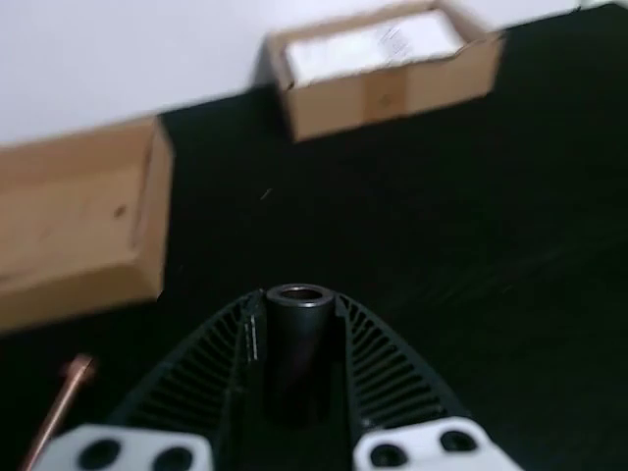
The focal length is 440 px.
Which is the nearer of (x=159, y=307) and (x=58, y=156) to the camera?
(x=159, y=307)

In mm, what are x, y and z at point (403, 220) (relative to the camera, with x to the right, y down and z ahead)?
(68, -6, 318)

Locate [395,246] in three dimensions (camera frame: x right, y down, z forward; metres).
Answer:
(0.059, 0.012, 0.303)

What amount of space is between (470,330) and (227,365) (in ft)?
0.630

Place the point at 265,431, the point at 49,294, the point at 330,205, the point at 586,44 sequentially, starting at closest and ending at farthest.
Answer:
the point at 265,431, the point at 49,294, the point at 330,205, the point at 586,44

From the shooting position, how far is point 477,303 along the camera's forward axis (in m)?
0.266

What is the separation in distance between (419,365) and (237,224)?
252 millimetres

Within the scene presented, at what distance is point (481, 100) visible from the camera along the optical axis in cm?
41.0

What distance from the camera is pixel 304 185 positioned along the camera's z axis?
35.3 cm

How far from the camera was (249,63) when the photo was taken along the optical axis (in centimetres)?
44.7

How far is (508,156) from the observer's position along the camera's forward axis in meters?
0.354

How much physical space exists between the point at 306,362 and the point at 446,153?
11.22 inches

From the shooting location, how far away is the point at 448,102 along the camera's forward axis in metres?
0.410

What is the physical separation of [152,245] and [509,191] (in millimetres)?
256

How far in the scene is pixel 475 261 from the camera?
0.287 meters

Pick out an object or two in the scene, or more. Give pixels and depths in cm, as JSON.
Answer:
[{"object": "sleeve", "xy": [294, 339], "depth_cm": 12.1}]

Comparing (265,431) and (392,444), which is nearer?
(392,444)

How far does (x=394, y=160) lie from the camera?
1.197 feet
